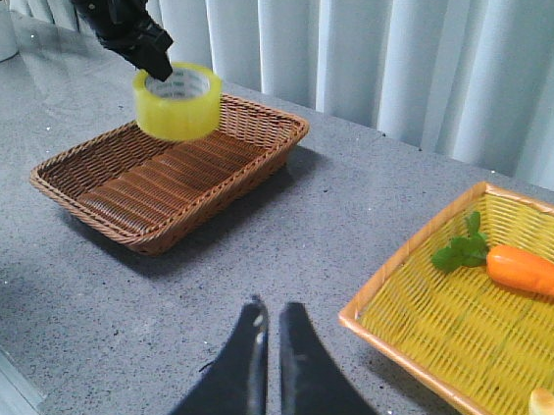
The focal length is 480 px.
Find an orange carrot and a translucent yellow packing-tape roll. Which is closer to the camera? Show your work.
Orange carrot: pixel (515, 268), depth: about 49.4 cm
Translucent yellow packing-tape roll: pixel (177, 109), depth: about 58.2 cm
Depths: 49.4 < 58.2
Closer: orange carrot
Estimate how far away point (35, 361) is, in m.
0.48
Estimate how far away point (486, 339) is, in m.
0.47
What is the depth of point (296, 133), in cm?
68.9
